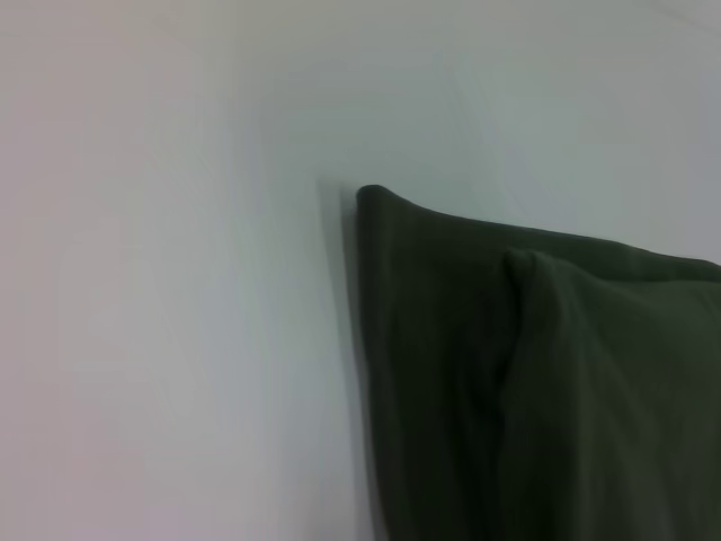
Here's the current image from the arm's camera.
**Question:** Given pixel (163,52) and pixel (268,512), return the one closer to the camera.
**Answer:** pixel (268,512)

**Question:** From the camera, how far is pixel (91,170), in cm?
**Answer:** roughly 19.7 centimetres

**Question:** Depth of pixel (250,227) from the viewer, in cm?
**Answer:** roughly 21.6 centimetres

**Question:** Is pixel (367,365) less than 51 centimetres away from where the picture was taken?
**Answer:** yes

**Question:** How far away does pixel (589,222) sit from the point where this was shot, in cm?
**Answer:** roughly 30.6 centimetres

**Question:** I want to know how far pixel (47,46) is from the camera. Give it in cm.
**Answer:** roughly 20.4 centimetres

